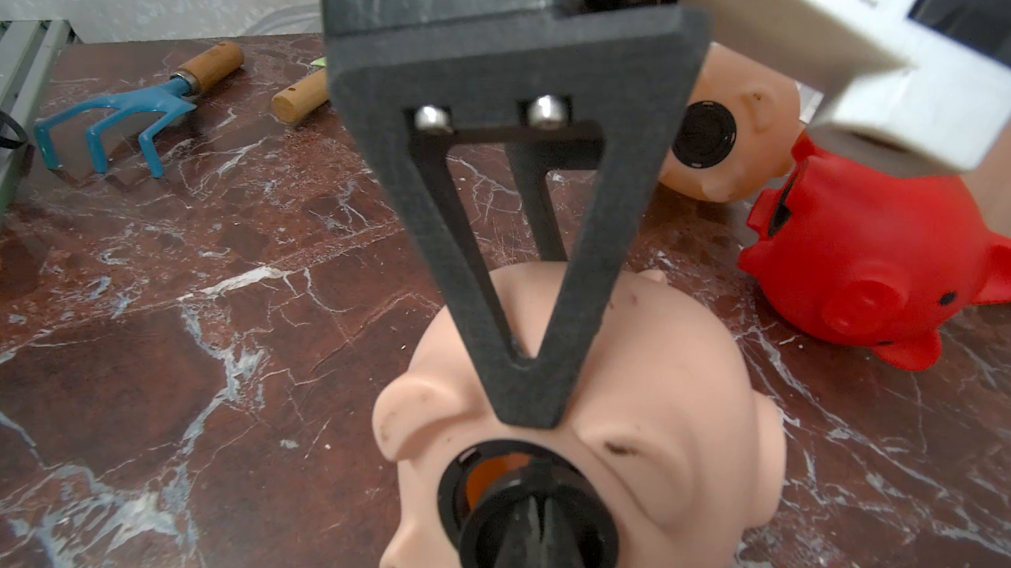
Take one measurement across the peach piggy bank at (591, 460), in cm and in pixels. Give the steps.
Real size ≈ 10.5 cm
Endpoints: (398, 470), (784, 452)
Apparent size = √((784 − 398)² + (470 − 452)²) = 386 px
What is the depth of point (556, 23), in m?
0.063
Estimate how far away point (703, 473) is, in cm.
9.5
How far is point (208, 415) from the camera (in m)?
0.183
